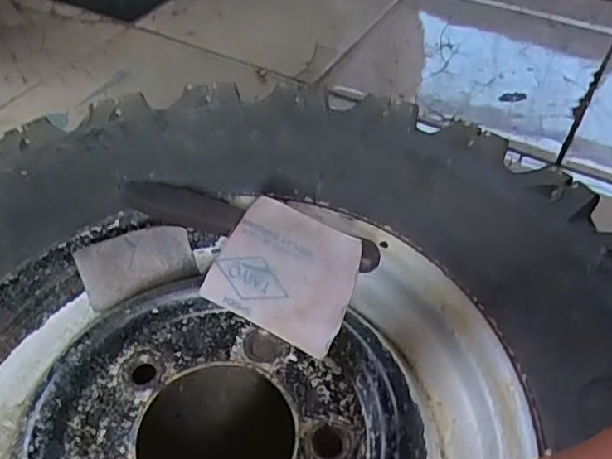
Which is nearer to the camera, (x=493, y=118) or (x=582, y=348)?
(x=582, y=348)

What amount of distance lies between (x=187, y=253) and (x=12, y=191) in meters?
0.164

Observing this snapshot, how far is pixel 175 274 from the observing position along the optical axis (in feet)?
1.896

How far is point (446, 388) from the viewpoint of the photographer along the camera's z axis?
0.485 metres

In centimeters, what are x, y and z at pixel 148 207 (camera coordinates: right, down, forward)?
(-14.1, -2.0, 55.0)

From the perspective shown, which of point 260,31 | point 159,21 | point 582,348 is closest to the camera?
point 582,348

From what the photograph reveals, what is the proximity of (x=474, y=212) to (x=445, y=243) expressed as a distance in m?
0.037

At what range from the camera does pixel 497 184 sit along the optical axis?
0.544 metres

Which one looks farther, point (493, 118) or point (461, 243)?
point (493, 118)

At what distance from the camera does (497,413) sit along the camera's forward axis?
0.440 meters

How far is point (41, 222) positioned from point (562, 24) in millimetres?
1094

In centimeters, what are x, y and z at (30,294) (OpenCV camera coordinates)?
(-23.4, 5.5, 52.3)

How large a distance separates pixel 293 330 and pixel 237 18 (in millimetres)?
848

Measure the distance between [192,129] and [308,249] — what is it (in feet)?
0.629

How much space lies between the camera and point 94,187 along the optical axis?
565 millimetres

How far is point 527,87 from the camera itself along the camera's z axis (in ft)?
3.319

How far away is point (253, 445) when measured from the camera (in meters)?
0.605

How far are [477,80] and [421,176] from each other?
0.537 meters

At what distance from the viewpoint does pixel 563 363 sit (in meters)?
0.430

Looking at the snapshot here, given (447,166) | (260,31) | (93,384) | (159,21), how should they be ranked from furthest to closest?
(159,21) → (260,31) → (447,166) → (93,384)

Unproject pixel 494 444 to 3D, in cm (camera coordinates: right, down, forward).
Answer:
(13.3, 15.1, 43.3)

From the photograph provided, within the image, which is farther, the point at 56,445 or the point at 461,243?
the point at 461,243

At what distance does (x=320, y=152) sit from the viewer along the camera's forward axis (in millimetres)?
591
